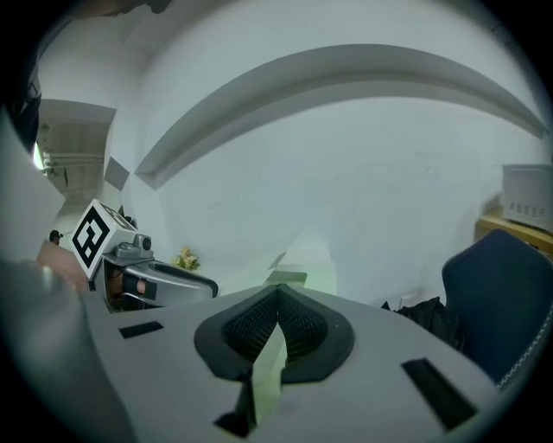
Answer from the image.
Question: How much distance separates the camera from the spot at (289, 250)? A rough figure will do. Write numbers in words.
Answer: fifty-six centimetres

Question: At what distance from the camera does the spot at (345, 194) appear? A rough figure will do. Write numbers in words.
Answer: forty-five centimetres

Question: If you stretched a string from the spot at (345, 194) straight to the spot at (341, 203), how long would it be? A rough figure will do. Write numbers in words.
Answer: four centimetres

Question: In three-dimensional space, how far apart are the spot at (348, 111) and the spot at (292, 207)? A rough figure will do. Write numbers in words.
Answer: forty-five centimetres

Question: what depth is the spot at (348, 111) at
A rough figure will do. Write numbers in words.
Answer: thirty-eight centimetres

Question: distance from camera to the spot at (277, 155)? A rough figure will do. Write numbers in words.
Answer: fifty centimetres

